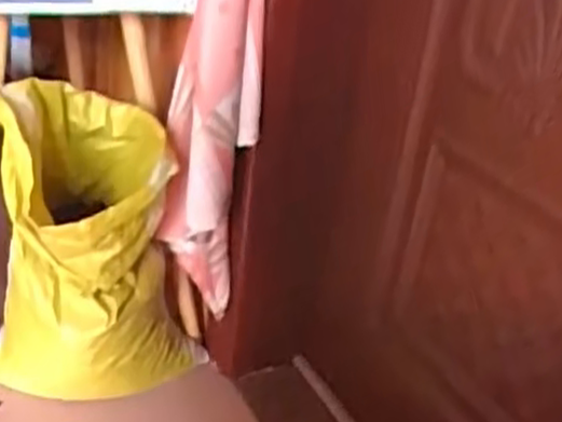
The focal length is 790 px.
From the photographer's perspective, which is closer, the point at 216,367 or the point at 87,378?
the point at 87,378

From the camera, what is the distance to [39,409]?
146.7cm

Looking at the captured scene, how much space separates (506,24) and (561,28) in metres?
0.070

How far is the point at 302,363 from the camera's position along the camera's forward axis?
65.16 inches

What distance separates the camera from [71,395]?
1466mm

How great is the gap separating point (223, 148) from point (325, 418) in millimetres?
719

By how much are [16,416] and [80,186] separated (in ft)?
1.514

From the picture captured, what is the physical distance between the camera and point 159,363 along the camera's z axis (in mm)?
1537

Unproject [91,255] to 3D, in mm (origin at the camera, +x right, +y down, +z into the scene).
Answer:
(-307, 71, 1270)

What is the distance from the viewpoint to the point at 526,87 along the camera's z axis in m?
1.001

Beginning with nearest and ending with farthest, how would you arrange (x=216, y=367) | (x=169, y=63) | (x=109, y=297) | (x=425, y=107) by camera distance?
(x=425, y=107)
(x=109, y=297)
(x=169, y=63)
(x=216, y=367)

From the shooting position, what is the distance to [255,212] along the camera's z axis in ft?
4.660

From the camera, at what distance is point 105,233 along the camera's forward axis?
122.8cm

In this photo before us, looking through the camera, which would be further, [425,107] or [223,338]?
[223,338]

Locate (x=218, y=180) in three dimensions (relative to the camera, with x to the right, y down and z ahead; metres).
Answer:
(-0.106, -0.051, 1.342)

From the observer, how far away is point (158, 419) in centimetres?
136.7

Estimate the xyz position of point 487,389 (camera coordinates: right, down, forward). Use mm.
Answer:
(304, 263, 1185)

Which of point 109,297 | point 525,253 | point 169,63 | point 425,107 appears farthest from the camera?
point 169,63

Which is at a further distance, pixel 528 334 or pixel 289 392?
pixel 289 392

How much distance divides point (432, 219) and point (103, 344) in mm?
603

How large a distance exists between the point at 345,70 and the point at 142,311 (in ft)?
1.842

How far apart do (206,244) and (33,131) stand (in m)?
0.361

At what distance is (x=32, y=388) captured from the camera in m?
1.488
